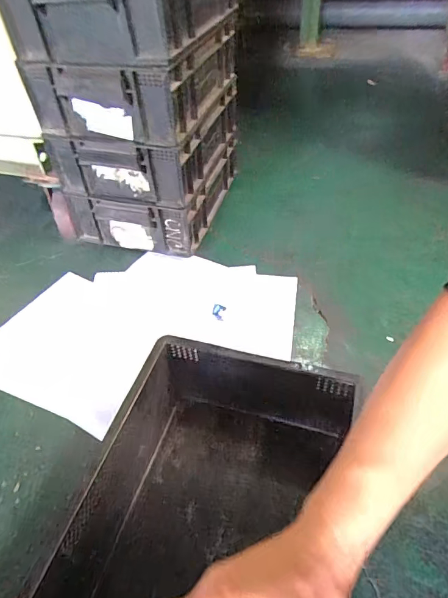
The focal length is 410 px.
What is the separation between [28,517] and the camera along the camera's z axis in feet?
1.589

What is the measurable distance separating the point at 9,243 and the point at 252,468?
0.674 m

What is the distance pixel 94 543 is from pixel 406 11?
89.05 inches

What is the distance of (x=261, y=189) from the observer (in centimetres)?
96.7

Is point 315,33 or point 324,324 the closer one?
point 324,324

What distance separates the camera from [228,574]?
0.236m

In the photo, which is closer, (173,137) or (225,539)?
(225,539)

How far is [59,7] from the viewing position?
19.79 inches

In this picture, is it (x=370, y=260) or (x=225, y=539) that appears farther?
(x=370, y=260)

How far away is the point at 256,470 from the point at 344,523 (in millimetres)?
282

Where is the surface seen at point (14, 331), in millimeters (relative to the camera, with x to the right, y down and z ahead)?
(-352, 53, 689)

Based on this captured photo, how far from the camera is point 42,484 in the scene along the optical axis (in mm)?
509

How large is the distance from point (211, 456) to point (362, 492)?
0.299 metres

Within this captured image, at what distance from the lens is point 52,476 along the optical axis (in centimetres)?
51.3

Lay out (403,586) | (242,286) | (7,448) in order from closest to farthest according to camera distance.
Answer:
(403,586), (7,448), (242,286)

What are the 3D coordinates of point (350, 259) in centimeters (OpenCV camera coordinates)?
(24.4, -7.7, 78.1)

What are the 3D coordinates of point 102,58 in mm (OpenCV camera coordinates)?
(-165, -327, 545)

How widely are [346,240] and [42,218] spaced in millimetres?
633

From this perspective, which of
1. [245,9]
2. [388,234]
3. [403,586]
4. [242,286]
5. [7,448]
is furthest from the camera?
[245,9]

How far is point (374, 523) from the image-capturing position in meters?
0.242

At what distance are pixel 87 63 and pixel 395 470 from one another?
0.605 meters

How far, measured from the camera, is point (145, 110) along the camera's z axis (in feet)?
1.890

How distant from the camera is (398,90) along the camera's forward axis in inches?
53.03
